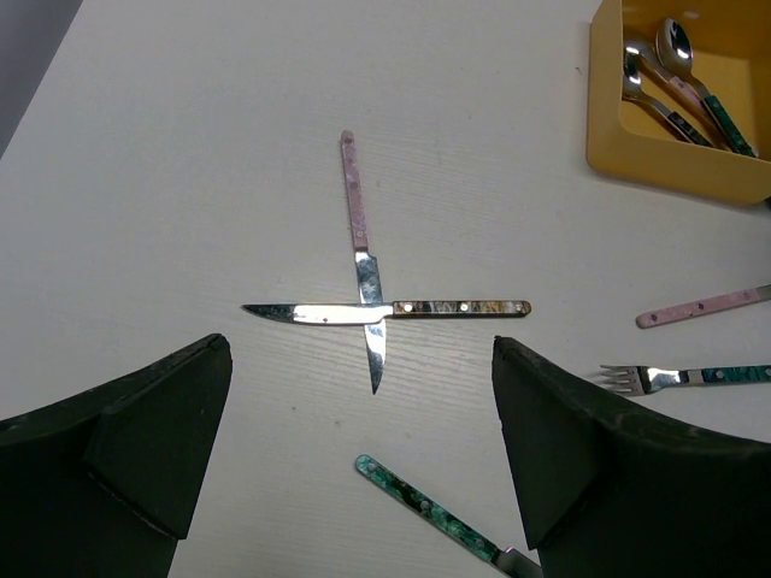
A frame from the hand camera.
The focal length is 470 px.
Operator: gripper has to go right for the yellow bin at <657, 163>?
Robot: Yes.
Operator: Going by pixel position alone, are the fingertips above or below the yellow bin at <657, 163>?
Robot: Below.
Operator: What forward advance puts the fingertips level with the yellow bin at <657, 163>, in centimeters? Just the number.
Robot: 27.8
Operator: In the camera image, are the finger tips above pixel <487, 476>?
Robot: Yes.
